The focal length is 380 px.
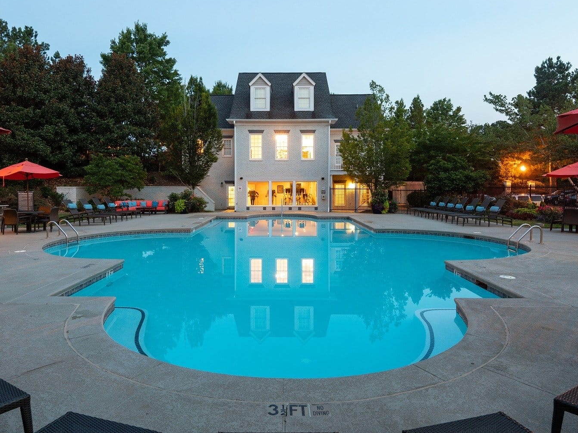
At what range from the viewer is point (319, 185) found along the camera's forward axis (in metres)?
23.7

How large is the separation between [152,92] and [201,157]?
12.2 metres

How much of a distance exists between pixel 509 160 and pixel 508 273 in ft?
69.1

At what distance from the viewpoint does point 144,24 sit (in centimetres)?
3123

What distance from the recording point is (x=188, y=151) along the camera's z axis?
21200mm

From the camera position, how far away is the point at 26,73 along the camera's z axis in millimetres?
23130

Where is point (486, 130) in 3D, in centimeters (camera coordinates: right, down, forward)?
(1419, -626, 2730)

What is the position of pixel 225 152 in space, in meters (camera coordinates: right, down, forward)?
(-4.10, -4.21, 24.38)

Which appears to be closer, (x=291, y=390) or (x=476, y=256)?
(x=291, y=390)

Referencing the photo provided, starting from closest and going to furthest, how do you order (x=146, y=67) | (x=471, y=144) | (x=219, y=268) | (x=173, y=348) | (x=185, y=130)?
(x=173, y=348) < (x=219, y=268) < (x=185, y=130) < (x=471, y=144) < (x=146, y=67)

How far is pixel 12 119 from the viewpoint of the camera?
22.5m

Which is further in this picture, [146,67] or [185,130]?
[146,67]

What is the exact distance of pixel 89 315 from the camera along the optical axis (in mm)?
4814

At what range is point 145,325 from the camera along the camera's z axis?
5988 mm

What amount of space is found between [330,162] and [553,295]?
1848 centimetres

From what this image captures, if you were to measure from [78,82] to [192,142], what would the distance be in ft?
33.3

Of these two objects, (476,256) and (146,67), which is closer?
(476,256)

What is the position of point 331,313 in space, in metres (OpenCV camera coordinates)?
(0.73, 1.65, 6.68)

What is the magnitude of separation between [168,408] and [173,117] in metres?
19.9

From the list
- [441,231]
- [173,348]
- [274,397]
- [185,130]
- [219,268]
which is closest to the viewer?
[274,397]

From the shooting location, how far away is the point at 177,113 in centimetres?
2065

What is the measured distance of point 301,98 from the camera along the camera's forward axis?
23.7m

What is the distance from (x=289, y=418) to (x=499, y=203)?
50.9 ft
